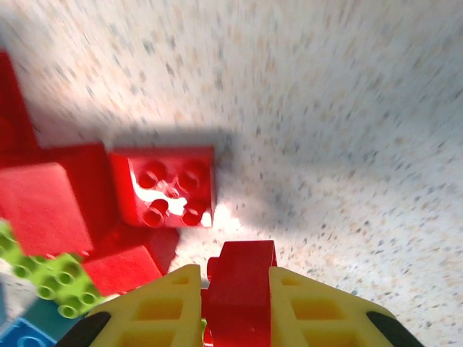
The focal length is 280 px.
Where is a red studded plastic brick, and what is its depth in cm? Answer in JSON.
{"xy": [134, 256], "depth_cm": 11.6}
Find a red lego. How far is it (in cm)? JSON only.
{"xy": [164, 184], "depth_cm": 11.7}
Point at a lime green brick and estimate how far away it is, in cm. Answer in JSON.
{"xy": [61, 281], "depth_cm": 14.4}
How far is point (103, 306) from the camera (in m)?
0.07
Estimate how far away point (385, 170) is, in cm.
13.0
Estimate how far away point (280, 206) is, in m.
0.14
